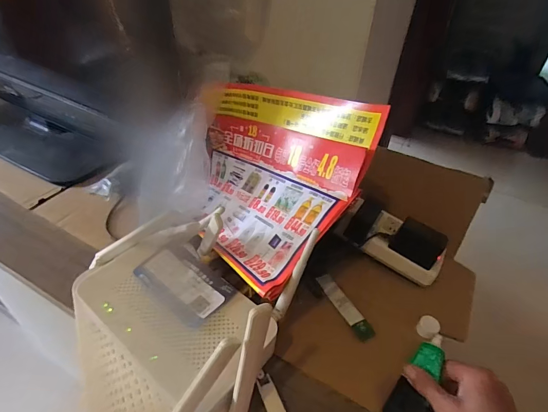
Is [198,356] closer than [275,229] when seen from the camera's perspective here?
Yes

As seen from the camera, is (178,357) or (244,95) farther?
(244,95)

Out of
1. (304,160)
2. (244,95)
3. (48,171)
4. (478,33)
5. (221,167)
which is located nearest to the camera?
(304,160)

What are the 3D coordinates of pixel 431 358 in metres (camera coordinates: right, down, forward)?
(0.169, 0.164, 0.372)

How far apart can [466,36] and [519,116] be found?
471mm

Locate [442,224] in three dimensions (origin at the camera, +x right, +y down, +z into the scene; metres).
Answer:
(0.248, 0.027, 0.507)

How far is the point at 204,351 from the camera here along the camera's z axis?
1.055 feet

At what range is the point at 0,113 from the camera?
28.81 inches

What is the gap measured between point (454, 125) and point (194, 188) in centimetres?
176.4

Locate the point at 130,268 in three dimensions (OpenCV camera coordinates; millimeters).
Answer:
(-157, 69, 379)

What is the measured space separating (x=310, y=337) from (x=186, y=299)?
15.2 cm

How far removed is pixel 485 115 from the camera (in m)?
1.75

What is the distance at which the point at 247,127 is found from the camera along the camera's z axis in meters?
0.49

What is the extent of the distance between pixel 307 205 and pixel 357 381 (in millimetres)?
198

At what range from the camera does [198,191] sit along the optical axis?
0.47m

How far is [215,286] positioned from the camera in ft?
1.21

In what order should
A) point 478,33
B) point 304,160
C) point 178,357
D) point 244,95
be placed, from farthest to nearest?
point 478,33
point 244,95
point 304,160
point 178,357

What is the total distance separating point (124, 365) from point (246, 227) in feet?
0.64

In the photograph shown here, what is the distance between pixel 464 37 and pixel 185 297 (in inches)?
74.42

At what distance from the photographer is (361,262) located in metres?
0.48

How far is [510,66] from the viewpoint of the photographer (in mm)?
1638

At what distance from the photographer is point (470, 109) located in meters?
1.77

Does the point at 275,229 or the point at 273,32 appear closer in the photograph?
the point at 275,229
